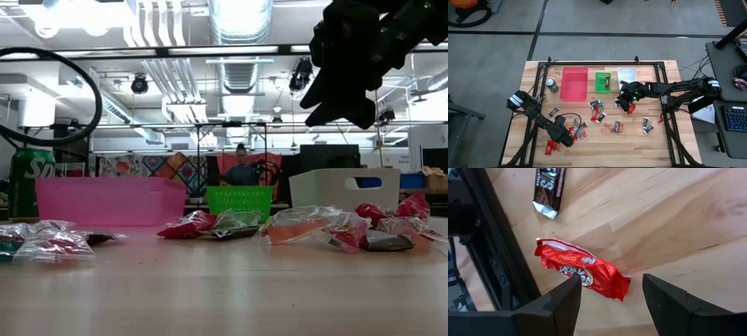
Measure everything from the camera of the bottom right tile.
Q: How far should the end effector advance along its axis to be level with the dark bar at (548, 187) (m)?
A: 0.038 m
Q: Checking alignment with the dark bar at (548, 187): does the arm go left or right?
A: left
